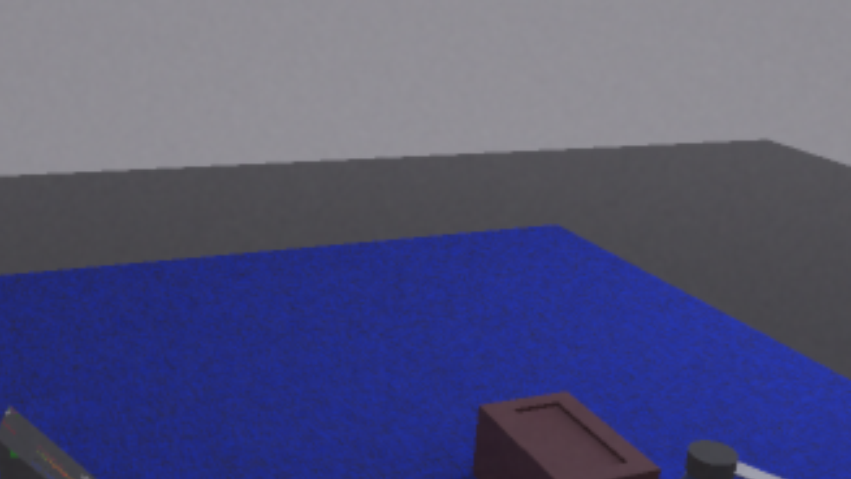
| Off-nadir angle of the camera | 72° |
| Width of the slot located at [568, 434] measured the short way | 0.04 m |
